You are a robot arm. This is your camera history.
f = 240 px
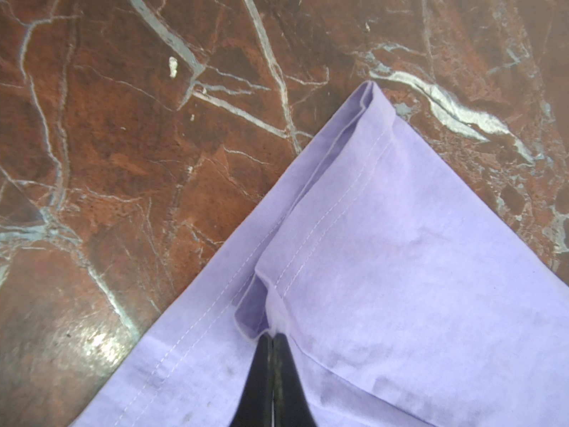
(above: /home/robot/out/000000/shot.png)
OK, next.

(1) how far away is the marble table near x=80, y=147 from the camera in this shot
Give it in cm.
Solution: roughly 10 cm
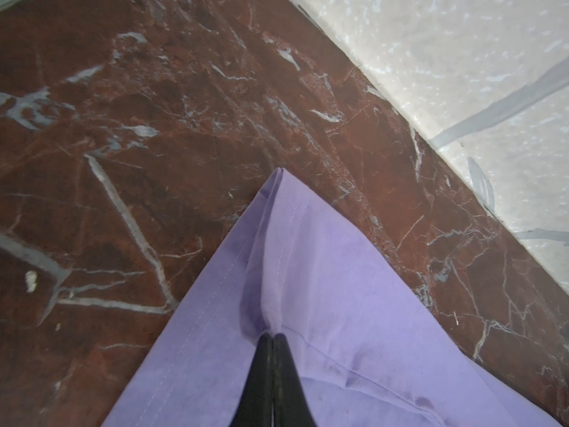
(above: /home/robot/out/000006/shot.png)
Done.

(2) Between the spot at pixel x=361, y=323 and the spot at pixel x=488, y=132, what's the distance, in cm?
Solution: roughly 27 cm
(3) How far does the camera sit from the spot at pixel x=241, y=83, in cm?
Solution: roughly 19 cm
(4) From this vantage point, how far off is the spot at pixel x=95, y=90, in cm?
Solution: roughly 14 cm
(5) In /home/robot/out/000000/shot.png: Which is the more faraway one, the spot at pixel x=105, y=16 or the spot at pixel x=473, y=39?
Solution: the spot at pixel x=473, y=39
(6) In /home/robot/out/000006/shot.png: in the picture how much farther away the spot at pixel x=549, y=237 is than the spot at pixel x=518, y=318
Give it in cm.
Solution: roughly 7 cm
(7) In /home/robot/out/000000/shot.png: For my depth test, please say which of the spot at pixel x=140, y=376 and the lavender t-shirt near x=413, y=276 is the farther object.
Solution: the lavender t-shirt near x=413, y=276
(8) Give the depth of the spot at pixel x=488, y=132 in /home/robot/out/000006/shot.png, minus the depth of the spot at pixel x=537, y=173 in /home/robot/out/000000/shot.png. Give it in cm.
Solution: 13 cm
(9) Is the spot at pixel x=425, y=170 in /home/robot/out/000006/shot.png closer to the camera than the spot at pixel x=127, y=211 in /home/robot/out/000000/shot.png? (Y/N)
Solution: N
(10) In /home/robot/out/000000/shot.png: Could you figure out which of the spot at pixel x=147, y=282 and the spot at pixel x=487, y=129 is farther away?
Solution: the spot at pixel x=487, y=129
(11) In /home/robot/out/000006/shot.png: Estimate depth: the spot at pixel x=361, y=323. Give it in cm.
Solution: roughly 18 cm
